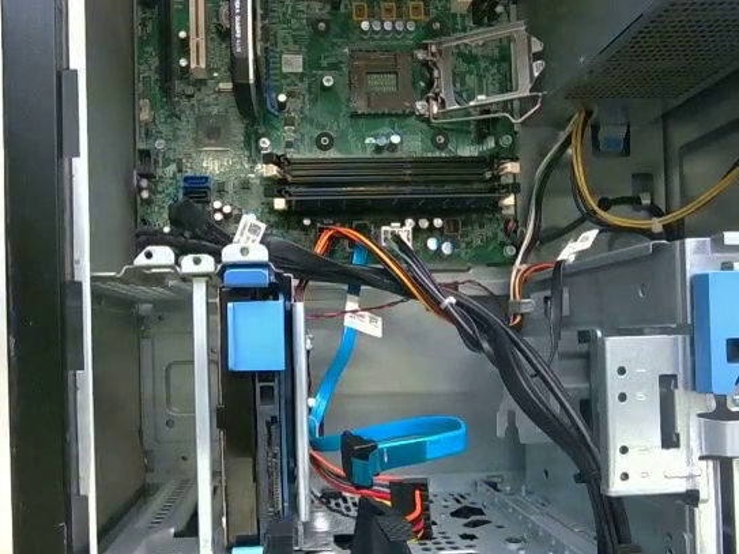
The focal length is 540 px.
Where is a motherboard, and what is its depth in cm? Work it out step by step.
Location: (283, 115)
Edges: (138, 134), (515, 134)
Size in pixels = 515 - 138 = 377 px
Real size ≈ 24.3 cm
Distance = focal length × real size / size in pixels = 540 × 24.3 / 377 = 34.8 cm
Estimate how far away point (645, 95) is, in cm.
31.9
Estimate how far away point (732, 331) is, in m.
0.20
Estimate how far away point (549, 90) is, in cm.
32.0
